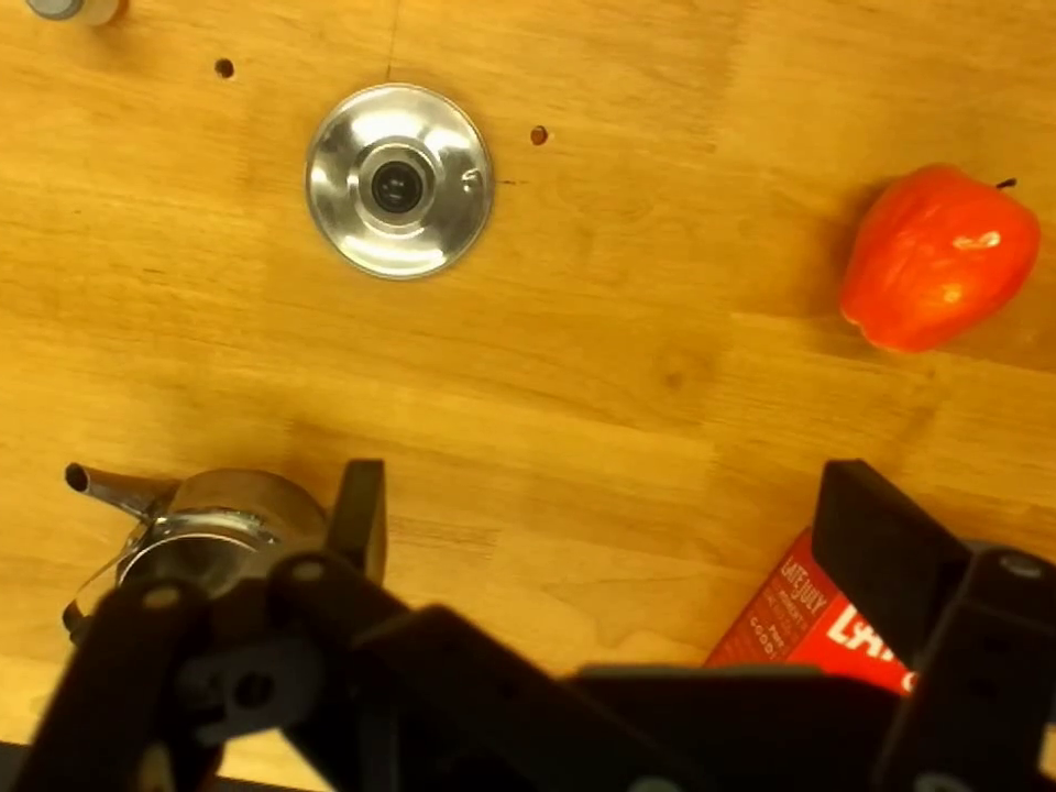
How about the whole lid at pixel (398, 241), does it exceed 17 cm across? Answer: no
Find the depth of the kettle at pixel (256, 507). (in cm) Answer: 42.4
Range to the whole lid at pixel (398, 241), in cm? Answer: 40.7
